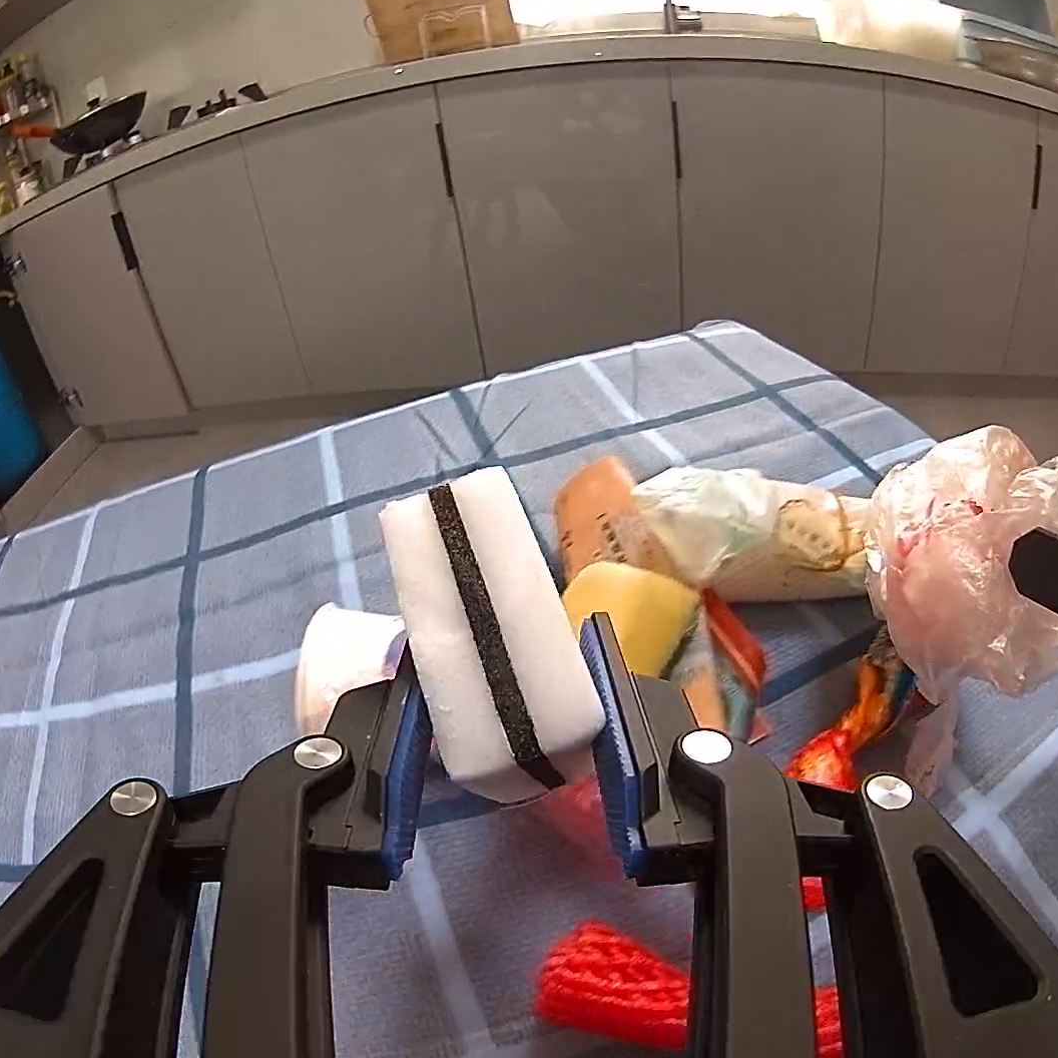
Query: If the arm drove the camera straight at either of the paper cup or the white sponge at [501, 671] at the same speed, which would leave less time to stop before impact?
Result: the white sponge
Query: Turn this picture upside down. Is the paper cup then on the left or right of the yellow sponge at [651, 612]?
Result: right
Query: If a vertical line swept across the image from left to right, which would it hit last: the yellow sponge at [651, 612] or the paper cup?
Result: the yellow sponge
